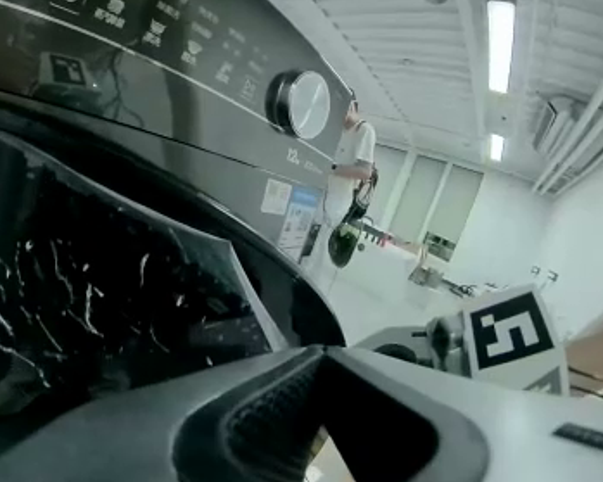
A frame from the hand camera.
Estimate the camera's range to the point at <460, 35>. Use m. 1.83
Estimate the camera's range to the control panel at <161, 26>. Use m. 0.12
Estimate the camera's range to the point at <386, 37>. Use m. 2.41
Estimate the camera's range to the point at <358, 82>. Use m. 3.75
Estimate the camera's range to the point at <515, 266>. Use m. 4.03
